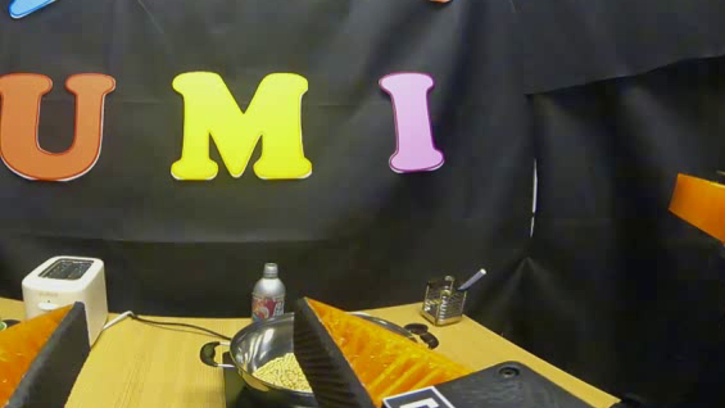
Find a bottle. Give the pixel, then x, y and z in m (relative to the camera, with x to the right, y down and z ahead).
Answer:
[267,295], at (-0.157, 0.188, 0.707)

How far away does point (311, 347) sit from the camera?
0.14 m

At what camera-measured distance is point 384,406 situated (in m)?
0.09

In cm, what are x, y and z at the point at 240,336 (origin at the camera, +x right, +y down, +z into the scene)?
(-15.2, 21.5, 53.4)

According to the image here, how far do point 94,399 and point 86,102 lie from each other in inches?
27.85

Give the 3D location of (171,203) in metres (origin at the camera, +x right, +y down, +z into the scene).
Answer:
(-0.420, 0.006, 0.842)

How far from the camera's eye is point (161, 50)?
791 mm

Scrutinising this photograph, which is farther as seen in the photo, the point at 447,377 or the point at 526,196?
the point at 526,196

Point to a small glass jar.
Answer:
(443,299)

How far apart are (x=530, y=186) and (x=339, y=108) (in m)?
0.66

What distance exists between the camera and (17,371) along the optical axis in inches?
2.81

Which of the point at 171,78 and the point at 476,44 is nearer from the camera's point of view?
the point at 171,78

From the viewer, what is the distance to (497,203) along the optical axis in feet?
3.88

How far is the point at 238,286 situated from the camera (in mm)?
934

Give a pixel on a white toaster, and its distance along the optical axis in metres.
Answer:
[66,289], 0.512 metres

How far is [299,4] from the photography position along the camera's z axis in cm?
93.7

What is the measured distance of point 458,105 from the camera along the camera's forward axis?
1126 millimetres

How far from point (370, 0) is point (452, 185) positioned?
611mm

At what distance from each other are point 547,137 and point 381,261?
0.61m

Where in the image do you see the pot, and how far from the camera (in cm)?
(270,367), 53.8 cm

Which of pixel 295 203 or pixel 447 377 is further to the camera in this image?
pixel 295 203
